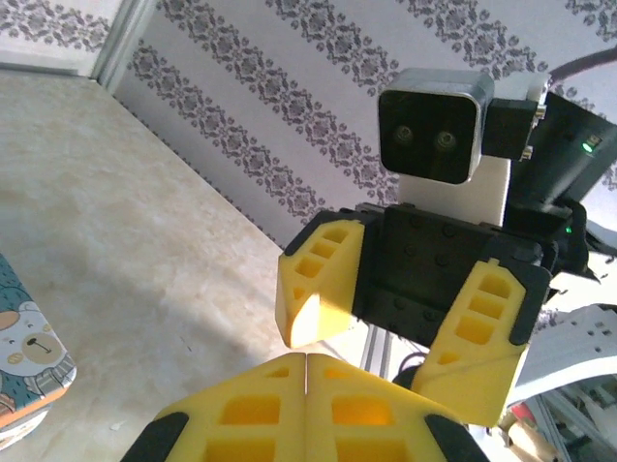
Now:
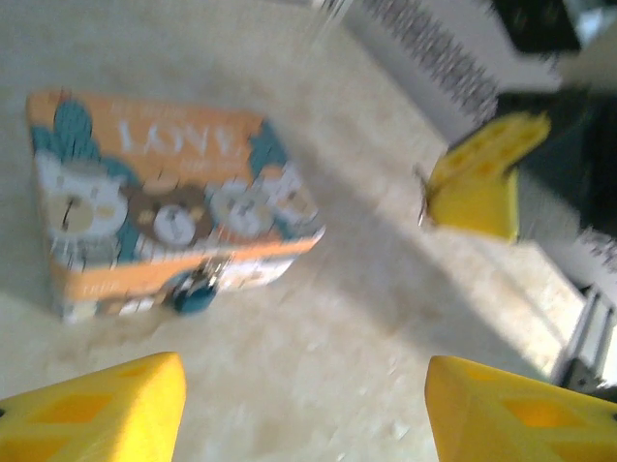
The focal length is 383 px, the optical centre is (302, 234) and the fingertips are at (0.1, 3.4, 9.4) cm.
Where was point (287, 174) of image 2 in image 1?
[24, 317]
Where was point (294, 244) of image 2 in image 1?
[37, 401]
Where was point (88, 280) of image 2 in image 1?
out of view
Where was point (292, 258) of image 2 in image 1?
[43, 410]
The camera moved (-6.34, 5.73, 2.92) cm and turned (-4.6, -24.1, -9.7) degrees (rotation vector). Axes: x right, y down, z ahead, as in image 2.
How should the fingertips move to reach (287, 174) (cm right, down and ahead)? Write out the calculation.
Same point in image 1: (24, 317)
Lens distortion: small
With the camera's turn undone = (24, 317) rotated by (4.6, 24.1, 9.7) degrees = (217, 246)
Parallax in y = 246 - 174 = 72 px
Pixels from centre = 246 - 234 = 12 px
Depth = (focal length * move down - pixels from centre * move ahead) / parallax = (383 * 5.73 - 12 * 2.92) / 72 = (2194.59 - 35.04) / 72 = 2159.55 / 72 = 30.0 cm
Right of the camera = (x - centre x) * depth / focal length = (287 - 302) * 30.0 / 383 = -1.2 cm
Down from the camera = (y - centre y) * depth / focal length = (174 - 234) * 30.0 / 383 = -4.7 cm
From the fingertips = (right, down, depth) - fingertips = (-1.2, -4.7, 30.0) - (0.1, 3.4, 9.4) = (-1.3, -8.1, 20.6) cm
Between the fingers? no
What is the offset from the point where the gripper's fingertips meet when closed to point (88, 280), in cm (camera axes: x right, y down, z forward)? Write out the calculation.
Same point in image 1: out of view, so can't triangulate
Estimated depth ~ 19.5 cm
Right of the camera = (x - centre x) * depth / focal length = (88 - 302) * 19.5 / 383 = -10.9 cm
Down from the camera = (y - centre y) * depth / focal length = (280 - 234) * 19.5 / 383 = 2.3 cm
From the fingertips = (right, down, depth) - fingertips = (-10.9, 2.3, 19.5) - (0.1, 3.4, 9.4) = (-11.0, -1.1, 10.1) cm
Between the fingers? no
